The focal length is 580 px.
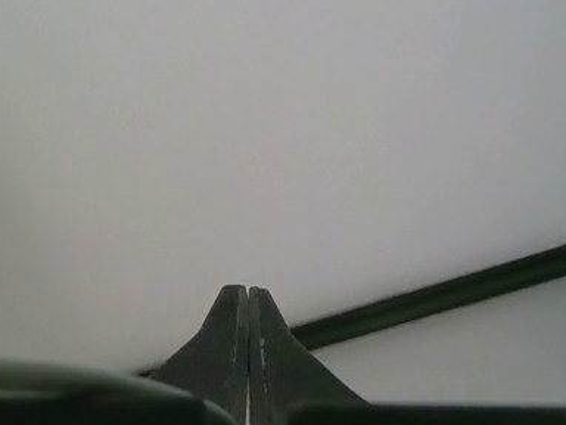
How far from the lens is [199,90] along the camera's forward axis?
1.687ft

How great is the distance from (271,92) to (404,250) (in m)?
0.300

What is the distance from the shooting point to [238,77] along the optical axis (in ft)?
1.689

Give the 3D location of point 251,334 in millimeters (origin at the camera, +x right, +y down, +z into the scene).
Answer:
(-6, 22, 104)

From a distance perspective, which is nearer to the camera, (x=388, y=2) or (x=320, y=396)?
(x=320, y=396)

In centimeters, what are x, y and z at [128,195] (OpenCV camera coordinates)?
(-15.2, -1.7, 56.9)

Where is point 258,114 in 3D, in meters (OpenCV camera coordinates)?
(-0.022, -0.093, 0.546)

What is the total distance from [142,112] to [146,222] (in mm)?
130

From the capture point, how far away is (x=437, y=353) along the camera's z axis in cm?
73.2

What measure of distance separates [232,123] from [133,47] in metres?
0.116

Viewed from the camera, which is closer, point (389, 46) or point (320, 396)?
point (320, 396)

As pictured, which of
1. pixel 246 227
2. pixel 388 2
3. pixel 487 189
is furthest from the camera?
pixel 487 189

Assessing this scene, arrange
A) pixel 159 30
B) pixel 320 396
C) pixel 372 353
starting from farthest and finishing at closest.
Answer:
pixel 372 353, pixel 159 30, pixel 320 396

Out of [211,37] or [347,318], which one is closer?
[211,37]

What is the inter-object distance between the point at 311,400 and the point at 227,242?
0.576m

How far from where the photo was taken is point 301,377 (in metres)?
0.084

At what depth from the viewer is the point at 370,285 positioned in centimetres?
75.9

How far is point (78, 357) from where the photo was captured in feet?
2.334

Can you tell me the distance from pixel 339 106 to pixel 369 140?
0.058m

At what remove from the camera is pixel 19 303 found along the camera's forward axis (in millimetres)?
628

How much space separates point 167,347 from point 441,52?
0.484 metres

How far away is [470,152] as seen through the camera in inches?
25.41

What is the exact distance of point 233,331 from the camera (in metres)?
0.104
